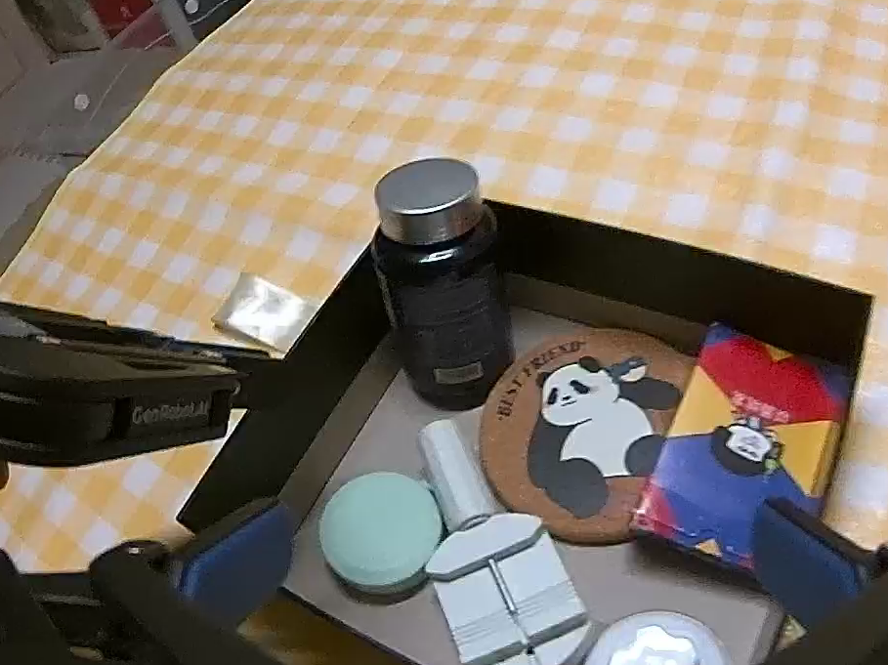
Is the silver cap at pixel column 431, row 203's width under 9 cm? yes
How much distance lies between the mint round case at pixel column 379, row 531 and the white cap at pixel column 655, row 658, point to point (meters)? 0.122 m
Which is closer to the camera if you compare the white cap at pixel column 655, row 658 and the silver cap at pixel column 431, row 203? the white cap
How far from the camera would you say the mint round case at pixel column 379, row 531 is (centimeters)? 27.7 cm
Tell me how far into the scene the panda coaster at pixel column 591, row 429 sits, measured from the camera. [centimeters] 29.7 cm
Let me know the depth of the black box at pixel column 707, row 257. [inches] 10.6 in
